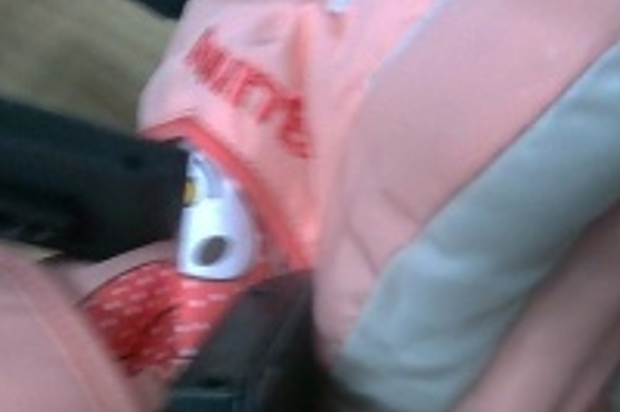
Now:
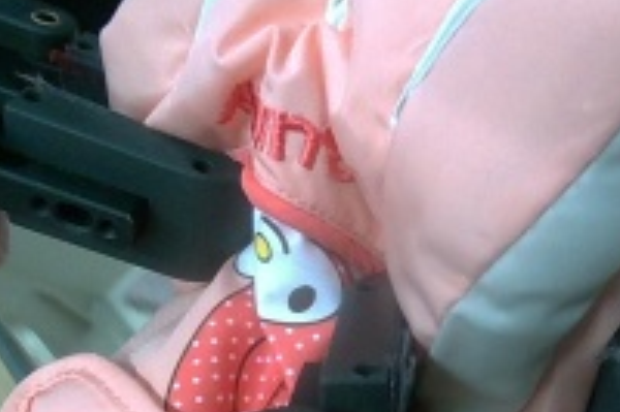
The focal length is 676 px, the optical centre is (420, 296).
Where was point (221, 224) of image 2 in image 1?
moved
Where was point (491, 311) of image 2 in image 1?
moved
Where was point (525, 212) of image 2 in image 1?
moved
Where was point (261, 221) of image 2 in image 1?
moved
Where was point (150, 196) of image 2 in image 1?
moved
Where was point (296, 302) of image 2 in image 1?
moved
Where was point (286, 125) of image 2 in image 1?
moved
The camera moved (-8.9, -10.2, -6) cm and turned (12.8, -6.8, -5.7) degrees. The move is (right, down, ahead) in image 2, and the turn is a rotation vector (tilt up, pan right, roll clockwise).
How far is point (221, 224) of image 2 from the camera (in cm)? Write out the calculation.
In image 1: it moved, so can't triangulate
Depth by eye ≈ 9.5 cm
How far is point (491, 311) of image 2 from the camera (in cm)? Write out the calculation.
In image 1: it moved, so can't triangulate
Depth by eye ≈ 7.7 cm
